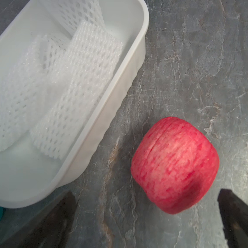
(1) In the eye-in-hand camera, how far vertically is the bare pinkish-red apple at (174, 165) from the gripper's approach line? Roughly is fine. Reply in plain English.
Solution: I'd say 6mm up.
(2) The bare pinkish-red apple at (174, 165) — depth? Roughly is fine. Reply in plain English.
Solution: It's about 111mm away.
(3) Is the bare pinkish-red apple at (174, 165) sitting left or right of the fingertips? Reply in plain English.
Solution: That's right.
